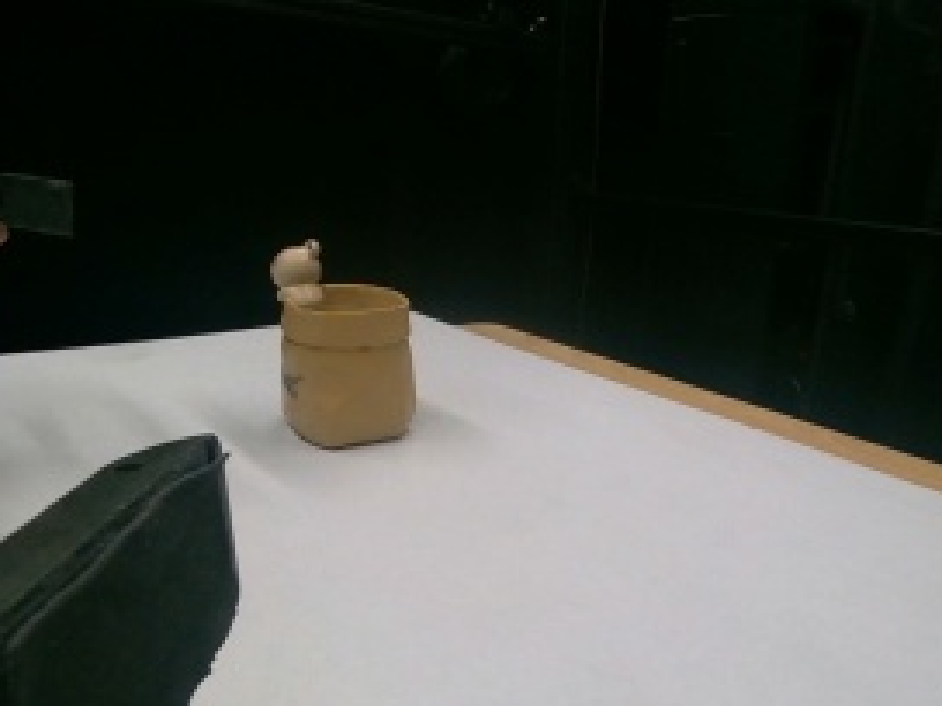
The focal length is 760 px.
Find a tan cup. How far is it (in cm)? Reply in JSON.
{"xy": [348, 361], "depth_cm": 39.5}
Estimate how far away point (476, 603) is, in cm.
28.1
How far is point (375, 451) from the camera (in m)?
0.41
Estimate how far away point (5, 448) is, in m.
0.39
